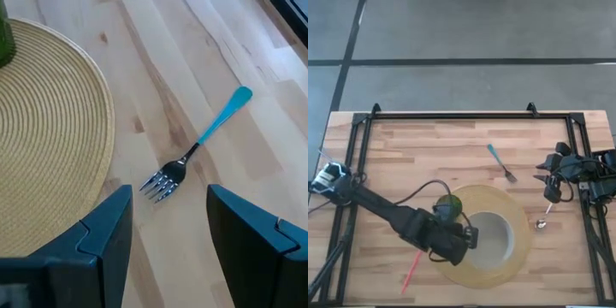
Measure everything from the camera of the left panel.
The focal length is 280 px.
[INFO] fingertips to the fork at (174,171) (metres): 0.189
